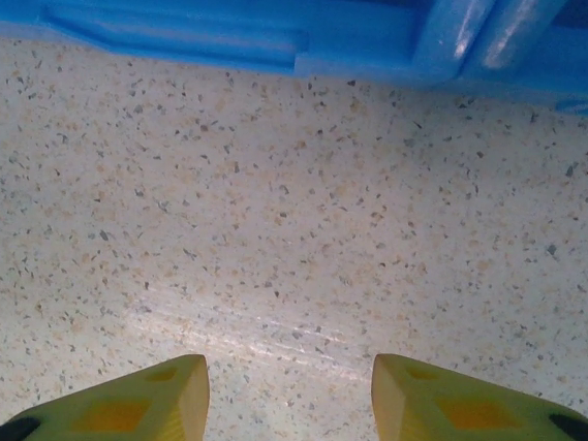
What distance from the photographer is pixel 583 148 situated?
0.511 ft

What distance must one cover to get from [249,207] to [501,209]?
102mm

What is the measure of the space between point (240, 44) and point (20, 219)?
0.450 feet

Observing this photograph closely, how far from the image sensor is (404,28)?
0.101m

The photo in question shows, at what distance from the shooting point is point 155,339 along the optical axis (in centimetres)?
18.7

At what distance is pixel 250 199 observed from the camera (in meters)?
0.171

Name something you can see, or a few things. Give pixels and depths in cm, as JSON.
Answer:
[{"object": "bin", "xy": [261, 35], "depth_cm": 10.7}]

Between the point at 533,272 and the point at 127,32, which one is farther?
the point at 533,272

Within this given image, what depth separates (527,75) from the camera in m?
0.101

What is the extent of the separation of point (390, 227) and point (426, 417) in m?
0.110

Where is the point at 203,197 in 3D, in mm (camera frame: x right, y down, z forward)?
(-39, -10, 172)

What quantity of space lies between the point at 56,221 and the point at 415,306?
0.164 metres

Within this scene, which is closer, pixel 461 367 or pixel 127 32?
pixel 127 32

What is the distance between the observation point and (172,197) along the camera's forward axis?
173 mm

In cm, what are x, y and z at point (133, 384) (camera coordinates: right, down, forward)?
(-3.0, 3.0, 7.3)

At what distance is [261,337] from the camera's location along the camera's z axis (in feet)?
0.596

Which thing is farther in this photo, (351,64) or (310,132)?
(310,132)

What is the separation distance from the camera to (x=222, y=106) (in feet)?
0.540
